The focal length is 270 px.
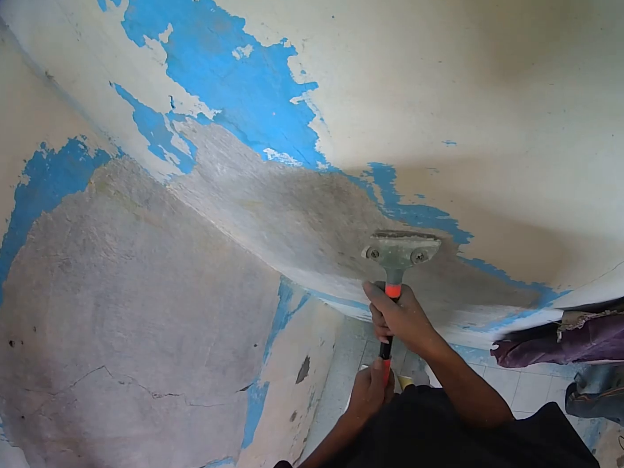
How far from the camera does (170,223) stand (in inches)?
20.97

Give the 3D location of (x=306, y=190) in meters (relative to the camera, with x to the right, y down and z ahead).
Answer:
(-0.007, -0.051, 0.321)

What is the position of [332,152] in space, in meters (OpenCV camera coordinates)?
(0.018, -0.073, 0.235)

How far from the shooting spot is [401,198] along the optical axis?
0.263m

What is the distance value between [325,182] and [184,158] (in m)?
0.216

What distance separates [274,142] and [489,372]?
1.958 m

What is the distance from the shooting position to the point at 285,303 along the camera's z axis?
1.082 meters

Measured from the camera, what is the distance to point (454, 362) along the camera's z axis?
318 mm

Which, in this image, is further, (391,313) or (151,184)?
(151,184)

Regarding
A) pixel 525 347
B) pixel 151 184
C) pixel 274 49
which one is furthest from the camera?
pixel 525 347

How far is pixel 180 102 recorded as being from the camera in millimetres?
227

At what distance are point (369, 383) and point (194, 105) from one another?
45.3 centimetres

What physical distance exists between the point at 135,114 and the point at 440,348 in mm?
505

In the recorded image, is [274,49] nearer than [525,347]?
Yes

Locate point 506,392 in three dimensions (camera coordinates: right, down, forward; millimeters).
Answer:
(1370, 1132, 1337)

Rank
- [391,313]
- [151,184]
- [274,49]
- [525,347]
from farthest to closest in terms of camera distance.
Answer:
[525,347], [151,184], [391,313], [274,49]

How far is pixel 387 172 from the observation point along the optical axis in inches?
9.14

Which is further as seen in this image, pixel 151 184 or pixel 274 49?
pixel 151 184

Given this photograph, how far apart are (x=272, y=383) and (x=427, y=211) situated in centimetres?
111.0

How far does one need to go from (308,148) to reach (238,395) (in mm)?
921

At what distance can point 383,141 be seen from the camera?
0.197 m

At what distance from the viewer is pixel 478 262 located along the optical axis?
333 millimetres

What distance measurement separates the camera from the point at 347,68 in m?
0.145
